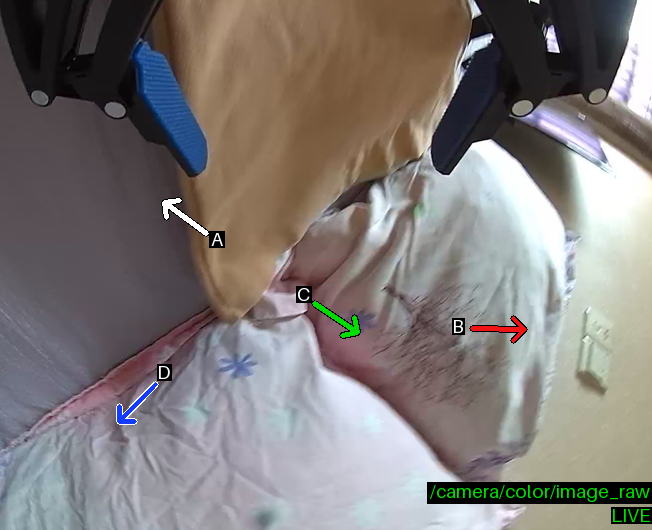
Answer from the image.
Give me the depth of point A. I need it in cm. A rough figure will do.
16 cm from the camera.

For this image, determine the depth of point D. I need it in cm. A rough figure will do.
It's about 15 cm away.

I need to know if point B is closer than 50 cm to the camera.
Yep.

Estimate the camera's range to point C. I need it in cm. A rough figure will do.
I'd say 26 cm.

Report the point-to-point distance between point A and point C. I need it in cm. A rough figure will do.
Best guess: 19 cm.

